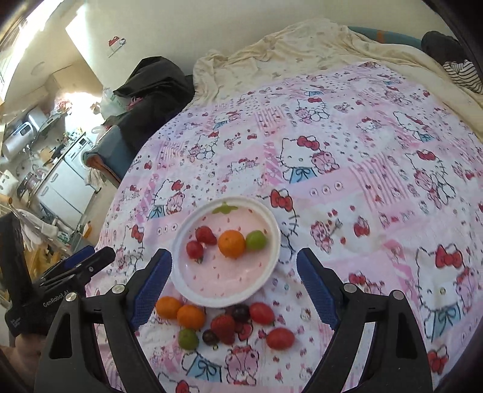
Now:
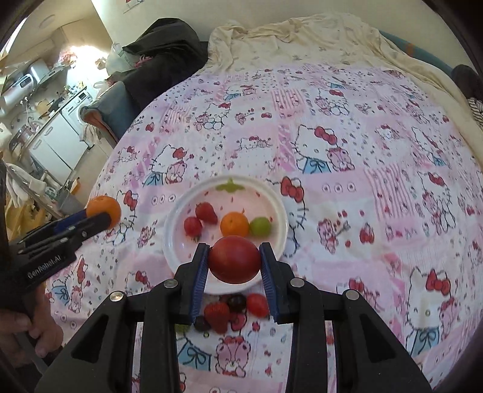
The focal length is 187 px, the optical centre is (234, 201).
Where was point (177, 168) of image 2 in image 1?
[176, 199]
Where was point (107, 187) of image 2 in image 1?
[116, 224]
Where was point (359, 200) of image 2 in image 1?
[348, 196]
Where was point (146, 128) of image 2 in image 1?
[145, 167]
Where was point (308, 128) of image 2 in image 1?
[291, 139]
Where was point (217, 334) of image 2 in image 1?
[225, 345]
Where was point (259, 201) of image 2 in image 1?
[252, 216]
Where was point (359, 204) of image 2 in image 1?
[348, 200]
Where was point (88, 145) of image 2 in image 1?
[95, 189]
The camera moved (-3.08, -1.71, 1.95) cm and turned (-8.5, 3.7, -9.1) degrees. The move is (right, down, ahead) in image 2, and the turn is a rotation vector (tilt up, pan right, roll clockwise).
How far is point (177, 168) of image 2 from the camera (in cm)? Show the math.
Match in image 1: (176, 199)
Lens distortion: small
Without the rotation = (176, 199) rotated by (8.5, -3.7, 9.1) degrees = (165, 160)
Disparity in x = 165 − 177 = -12 px
Pixels from centre = 165 − 234 = -69 px
Depth = (focal length × move right − pixels from centre × move ahead) ÷ disparity = (187 × (-3.08) − (-69) × 1.95) ÷ (-12) = (-575.96 − (-134.55)) ÷ (-12) = -441.41 ÷ (-12) = 36.8 cm
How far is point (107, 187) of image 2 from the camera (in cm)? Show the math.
Match in image 1: (116, 224)
Lens distortion: too large to triangulate
Depth by eye ≈ 38.9 cm
